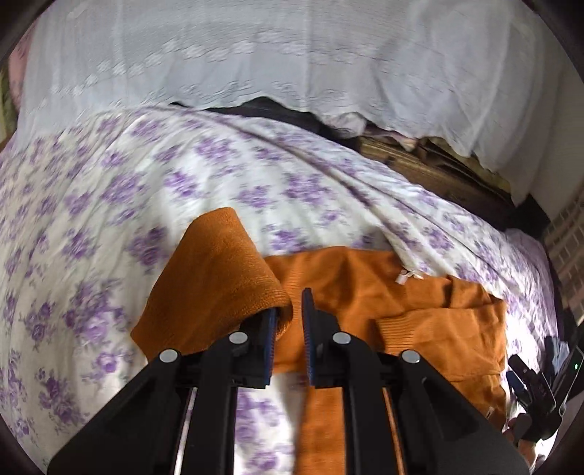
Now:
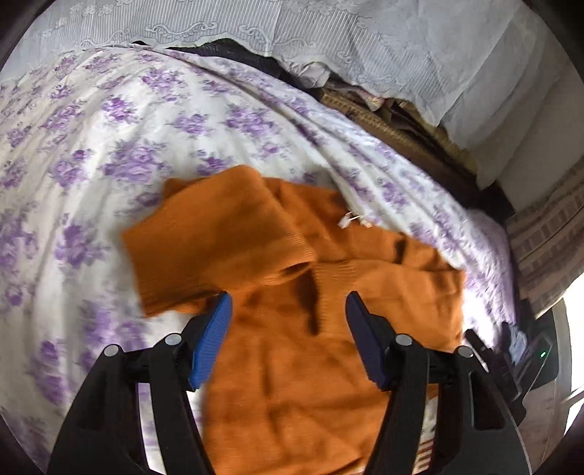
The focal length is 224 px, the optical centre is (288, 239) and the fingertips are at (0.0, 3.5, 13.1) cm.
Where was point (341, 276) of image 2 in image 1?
[401, 328]
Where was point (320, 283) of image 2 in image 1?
[386, 338]
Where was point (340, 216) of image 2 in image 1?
[397, 273]
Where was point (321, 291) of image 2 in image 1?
[386, 343]
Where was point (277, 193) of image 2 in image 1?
[343, 261]
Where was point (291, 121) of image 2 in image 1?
[342, 184]
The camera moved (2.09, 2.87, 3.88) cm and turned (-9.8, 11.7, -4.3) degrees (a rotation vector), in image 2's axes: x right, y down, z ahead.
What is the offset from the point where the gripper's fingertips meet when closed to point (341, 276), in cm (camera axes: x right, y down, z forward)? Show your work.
In image 1: (401, 328)
Lens distortion: too large to triangulate
Depth by eye ≈ 18.5 cm
Right of the camera = (x − centre x) × depth ÷ focal length = (341 − 288) × 18.5 ÷ 224 = 4.4 cm
Down from the camera = (y − centre y) × depth ÷ focal length = (276 − 239) × 18.5 ÷ 224 = 3.1 cm
From the fingertips = (right, down, depth) − fingertips = (4.4, 3.1, 18.5) − (0.0, 3.5, 13.1) = (4.4, -0.4, 5.4) cm
If I closed now, would that point be between the fingertips? no
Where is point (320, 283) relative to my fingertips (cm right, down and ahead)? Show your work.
In image 1: (386, 338)
Lens distortion: too large to triangulate
Depth by eye ≈ 17.3 cm
Right of the camera = (x − centre x) × depth ÷ focal length = (320 − 288) × 17.3 ÷ 224 = 2.5 cm
Down from the camera = (y − centre y) × depth ÷ focal length = (283 − 239) × 17.3 ÷ 224 = 3.4 cm
From the fingertips = (right, down, depth) − fingertips = (2.5, 3.4, 17.3) − (0.0, 3.5, 13.1) = (2.5, -0.1, 4.2) cm
If I closed now, would that point be between the fingertips? no
